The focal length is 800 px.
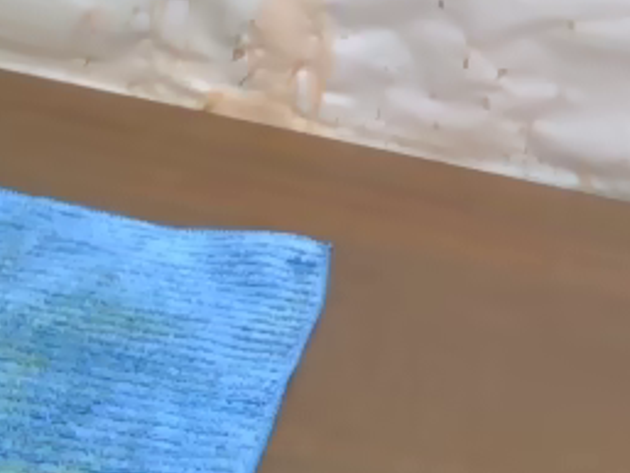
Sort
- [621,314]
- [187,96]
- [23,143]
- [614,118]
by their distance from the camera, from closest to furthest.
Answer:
[621,314]
[23,143]
[614,118]
[187,96]

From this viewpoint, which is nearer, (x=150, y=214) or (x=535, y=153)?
(x=150, y=214)

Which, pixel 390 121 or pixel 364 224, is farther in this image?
pixel 390 121

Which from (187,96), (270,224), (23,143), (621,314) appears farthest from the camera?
(187,96)

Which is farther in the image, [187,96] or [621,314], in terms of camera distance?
[187,96]

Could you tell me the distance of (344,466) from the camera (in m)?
0.331

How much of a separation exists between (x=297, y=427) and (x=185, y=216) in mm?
183

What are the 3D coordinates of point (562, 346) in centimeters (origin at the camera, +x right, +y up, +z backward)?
(13.6, -6.1, -42.3)

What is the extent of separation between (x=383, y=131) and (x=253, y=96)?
10.3cm

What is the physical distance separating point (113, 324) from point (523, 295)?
0.752 feet

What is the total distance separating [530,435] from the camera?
0.361 meters

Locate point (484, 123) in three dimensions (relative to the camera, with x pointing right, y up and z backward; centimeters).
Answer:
(13.1, 8.7, -60.1)

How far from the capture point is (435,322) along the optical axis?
42.9cm

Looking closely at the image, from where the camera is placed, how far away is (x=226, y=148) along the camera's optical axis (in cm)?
57.9

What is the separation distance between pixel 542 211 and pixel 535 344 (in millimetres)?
167

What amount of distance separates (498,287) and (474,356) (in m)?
0.073

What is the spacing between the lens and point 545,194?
58.8 centimetres

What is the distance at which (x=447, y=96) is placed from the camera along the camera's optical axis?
59.7cm

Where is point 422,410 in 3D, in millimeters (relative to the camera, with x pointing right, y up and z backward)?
(51, -81, -366)

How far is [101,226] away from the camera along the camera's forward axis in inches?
18.18

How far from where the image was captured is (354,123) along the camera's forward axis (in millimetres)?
620

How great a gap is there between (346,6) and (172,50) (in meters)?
0.137

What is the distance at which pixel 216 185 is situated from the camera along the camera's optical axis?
1.734ft
